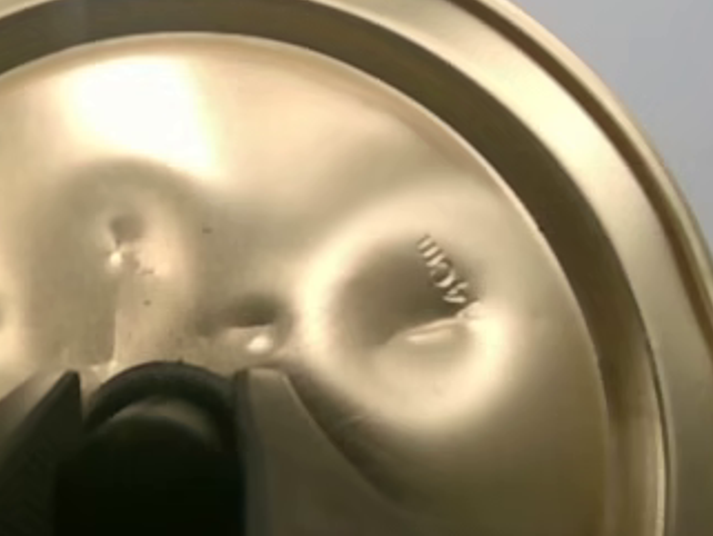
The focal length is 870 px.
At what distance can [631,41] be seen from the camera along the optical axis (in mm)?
203

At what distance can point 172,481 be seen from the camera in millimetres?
114

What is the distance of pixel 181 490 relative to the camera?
0.114 m

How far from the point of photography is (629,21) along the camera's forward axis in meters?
0.203

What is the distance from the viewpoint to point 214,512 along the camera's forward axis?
115mm

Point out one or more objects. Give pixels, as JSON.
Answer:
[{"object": "gold lid", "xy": [194, 250]}]
